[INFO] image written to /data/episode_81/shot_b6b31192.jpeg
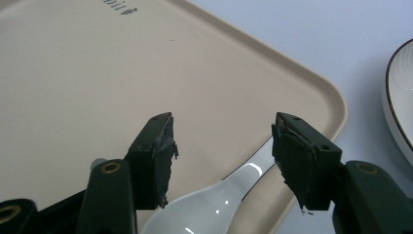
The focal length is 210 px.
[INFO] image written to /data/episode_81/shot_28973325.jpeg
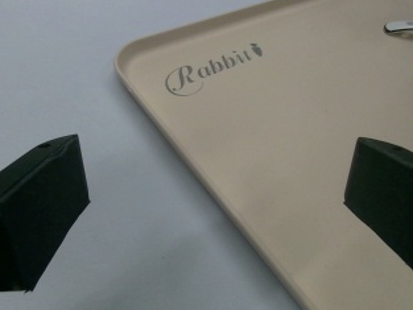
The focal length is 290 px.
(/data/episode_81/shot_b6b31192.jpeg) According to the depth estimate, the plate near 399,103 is 18cm from the camera.
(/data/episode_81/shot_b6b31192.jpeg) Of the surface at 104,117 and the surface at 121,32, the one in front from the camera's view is the surface at 104,117.
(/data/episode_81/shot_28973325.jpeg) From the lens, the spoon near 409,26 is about 30cm away.
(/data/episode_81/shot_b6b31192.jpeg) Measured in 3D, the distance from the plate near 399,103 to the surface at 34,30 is 38cm.
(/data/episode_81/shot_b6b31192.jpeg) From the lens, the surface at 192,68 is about 21cm away.
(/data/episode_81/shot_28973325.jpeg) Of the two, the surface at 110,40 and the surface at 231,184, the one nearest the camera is the surface at 231,184.
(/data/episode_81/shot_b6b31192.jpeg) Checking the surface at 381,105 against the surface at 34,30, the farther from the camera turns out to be the surface at 34,30.
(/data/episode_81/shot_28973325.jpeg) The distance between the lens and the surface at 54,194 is 8cm.
